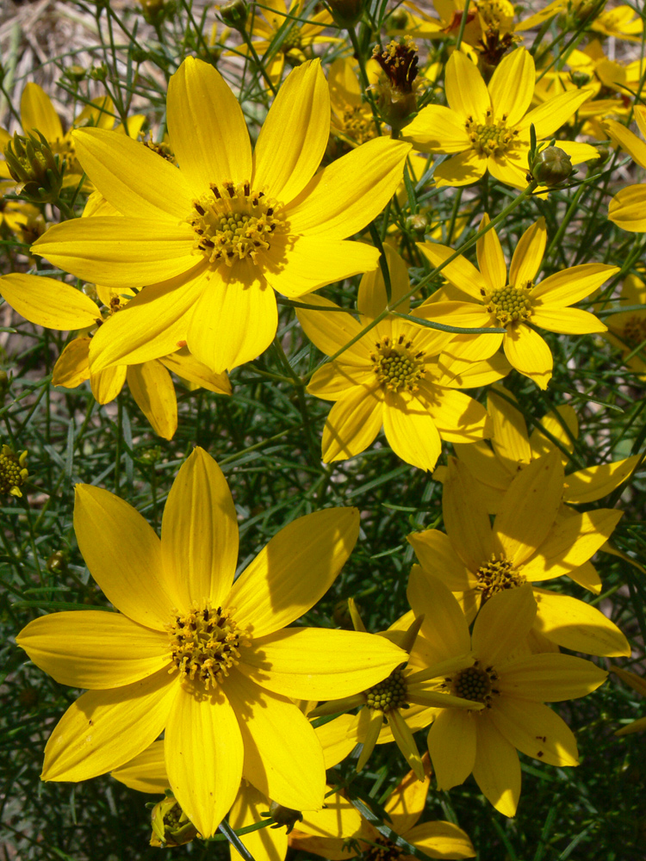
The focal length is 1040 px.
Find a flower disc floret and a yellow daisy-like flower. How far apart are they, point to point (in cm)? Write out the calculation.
Flower disc floret: at (233, 223), depth ≈ 14.5 cm
Yellow daisy-like flower: at (202, 648), depth ≈ 13.3 cm
Offset across the image ≈ 5.7 cm
Depth offset = 14.5 − 13.3 = 1.2 cm
Total distance = √(offset across the image² + depth offset²) = √(5.7² + 1.2²) = 5.8 cm
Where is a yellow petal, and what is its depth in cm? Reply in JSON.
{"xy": [201, 532], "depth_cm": 13.6}
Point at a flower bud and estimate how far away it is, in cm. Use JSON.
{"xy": [170, 824], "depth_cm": 13.5}
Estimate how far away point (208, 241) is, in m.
0.144
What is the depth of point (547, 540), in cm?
15.8
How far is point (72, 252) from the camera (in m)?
0.133
